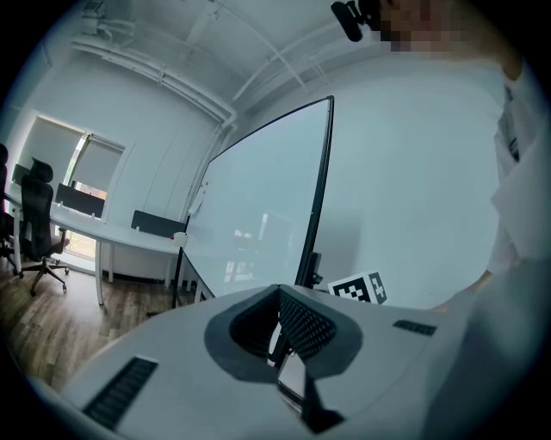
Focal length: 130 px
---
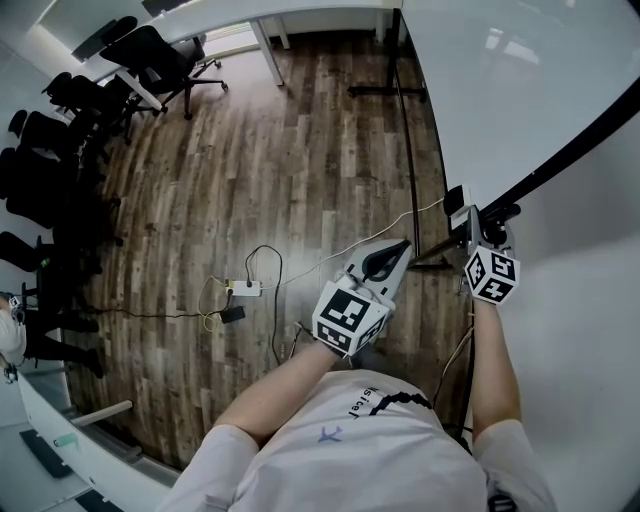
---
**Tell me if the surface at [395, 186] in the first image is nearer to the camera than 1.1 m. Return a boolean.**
true

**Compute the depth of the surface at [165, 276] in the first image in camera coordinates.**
1.50 m, roughly.

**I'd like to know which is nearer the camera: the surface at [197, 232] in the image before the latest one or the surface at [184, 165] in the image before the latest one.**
It looks like the surface at [197, 232] in the image before the latest one is nearer.

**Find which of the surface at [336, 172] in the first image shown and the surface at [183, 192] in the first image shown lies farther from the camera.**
That would be the surface at [183, 192] in the first image shown.

